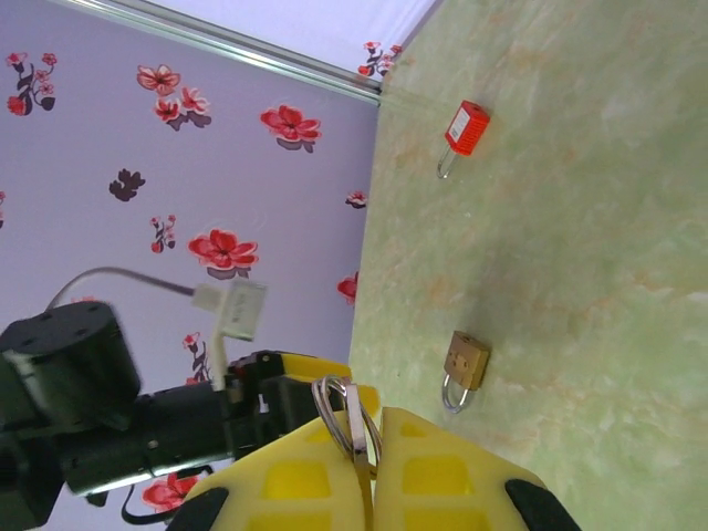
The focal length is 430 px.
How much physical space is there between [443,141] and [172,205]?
0.47 meters

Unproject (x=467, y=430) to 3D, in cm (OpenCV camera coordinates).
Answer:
(10.0, 15.0, 39.1)

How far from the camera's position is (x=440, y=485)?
0.230ft

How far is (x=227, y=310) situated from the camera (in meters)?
0.29

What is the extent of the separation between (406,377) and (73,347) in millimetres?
362

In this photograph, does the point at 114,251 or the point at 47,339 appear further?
the point at 114,251

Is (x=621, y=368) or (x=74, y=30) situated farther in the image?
(x=74, y=30)

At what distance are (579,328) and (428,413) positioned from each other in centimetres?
20.9

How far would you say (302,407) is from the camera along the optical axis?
27.3 cm

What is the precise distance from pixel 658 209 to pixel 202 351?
0.66 metres

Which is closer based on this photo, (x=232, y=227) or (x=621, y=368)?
(x=621, y=368)

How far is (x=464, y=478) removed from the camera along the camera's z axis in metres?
0.07

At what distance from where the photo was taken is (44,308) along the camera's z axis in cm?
65.2

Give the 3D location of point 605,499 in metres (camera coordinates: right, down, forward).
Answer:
(0.150, 0.141, 0.257)

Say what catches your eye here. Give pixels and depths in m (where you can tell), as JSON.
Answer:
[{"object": "red padlock", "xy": [465, 126], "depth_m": 0.451}, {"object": "key", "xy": [362, 485]}]

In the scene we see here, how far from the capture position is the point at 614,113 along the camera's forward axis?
0.30m

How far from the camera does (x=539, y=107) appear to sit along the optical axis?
0.38m

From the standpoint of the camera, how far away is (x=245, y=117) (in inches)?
31.40
